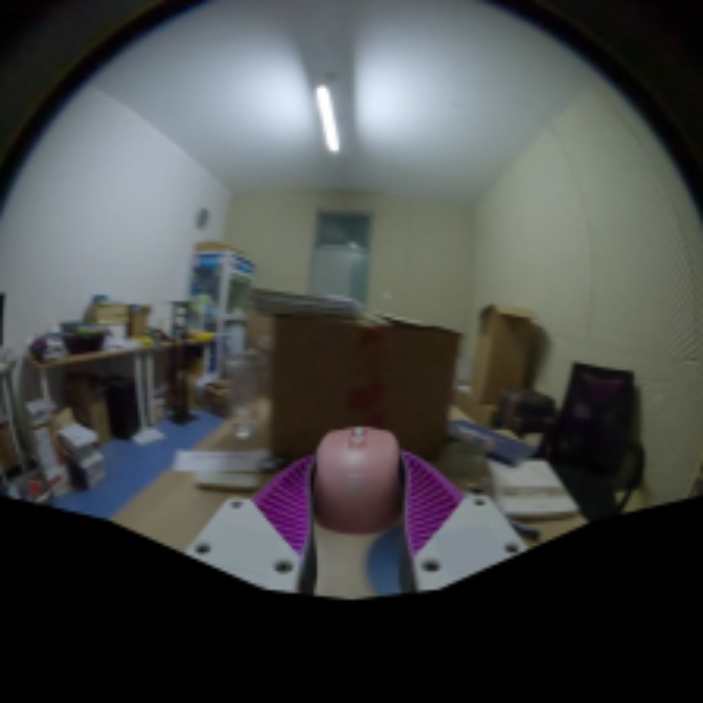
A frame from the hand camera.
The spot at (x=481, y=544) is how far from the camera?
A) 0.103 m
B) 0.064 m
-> B) 0.064 m
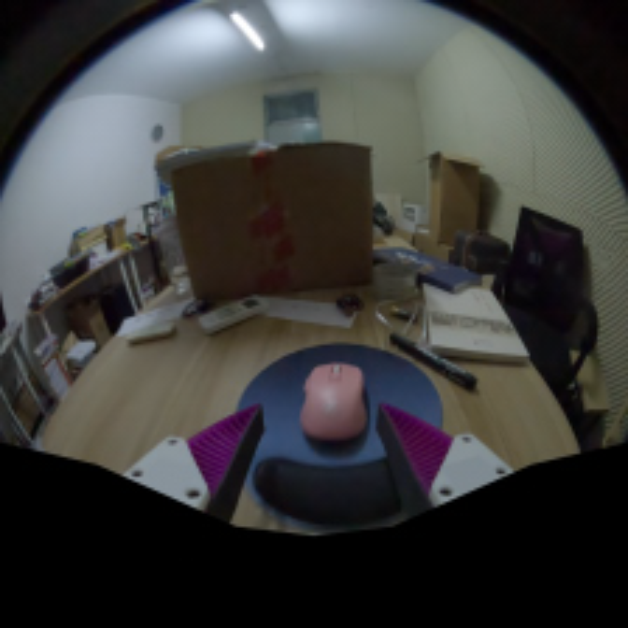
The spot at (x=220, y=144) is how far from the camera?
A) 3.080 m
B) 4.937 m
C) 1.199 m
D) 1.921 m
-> A) 3.080 m
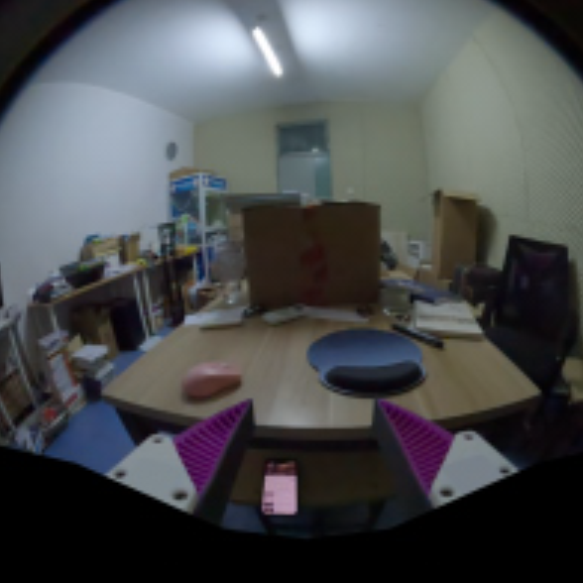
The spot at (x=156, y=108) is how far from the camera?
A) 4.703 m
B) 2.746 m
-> B) 2.746 m
